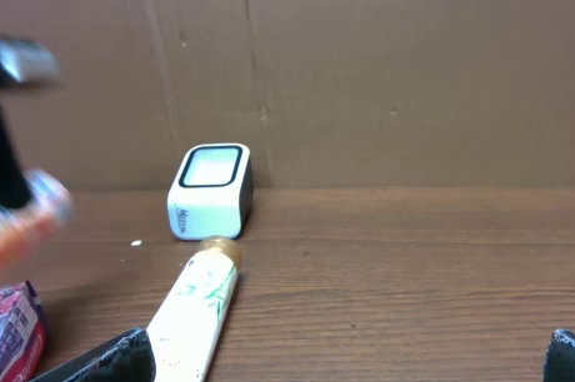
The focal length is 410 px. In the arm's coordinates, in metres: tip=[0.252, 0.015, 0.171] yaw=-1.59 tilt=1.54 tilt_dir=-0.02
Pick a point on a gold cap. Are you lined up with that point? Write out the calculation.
Gold cap: pixel (220, 244)
Spot straight below the gripper: below the picture
Gap right in the picture ≈ -0.141 m
Gap up in the picture ≈ 0.289 m
Picture right, in the arm's axes = (cos(yaw), sin(yaw)) = (cos(-1.59), sin(-1.59)) = (-0.019, -1.000)
Picture up, in the arm's axes = (-sin(yaw), cos(yaw)) = (1.000, -0.019)
Move = gap right × picture right + gap up × picture up = -0.141 × (-0.019, -1.000) + 0.289 × (1.000, -0.019) = (0.292, 0.136) m
Goal = tip + move = (0.252, 0.015) + (0.292, 0.136) = (0.544, 0.151) m
Distance to move = √(0.292² + 0.136²) = 0.322 m
Lined up (within 0.02 m)? 0.322 ≥ 0.02, so no
